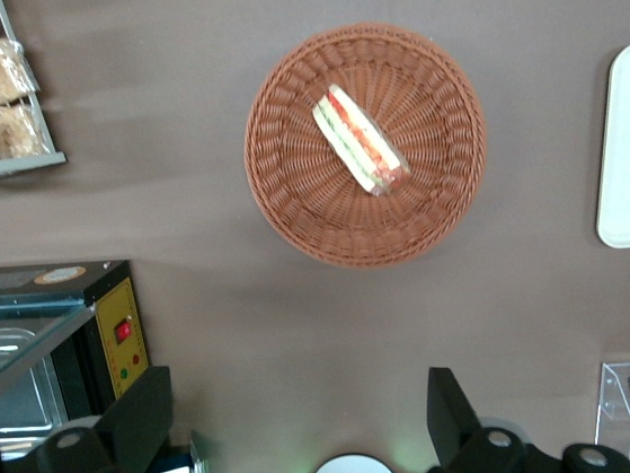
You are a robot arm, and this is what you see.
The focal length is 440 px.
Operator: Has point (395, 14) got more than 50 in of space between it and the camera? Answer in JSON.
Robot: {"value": false}
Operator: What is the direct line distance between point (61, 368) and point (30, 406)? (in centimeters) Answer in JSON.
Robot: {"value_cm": 10.0}
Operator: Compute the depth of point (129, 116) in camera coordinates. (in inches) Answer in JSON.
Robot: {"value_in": 23.3}
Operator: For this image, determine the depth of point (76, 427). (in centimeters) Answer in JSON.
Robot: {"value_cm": 11.2}
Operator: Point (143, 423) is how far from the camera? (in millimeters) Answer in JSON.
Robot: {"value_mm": 129}
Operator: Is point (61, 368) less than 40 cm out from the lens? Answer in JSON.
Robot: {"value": false}
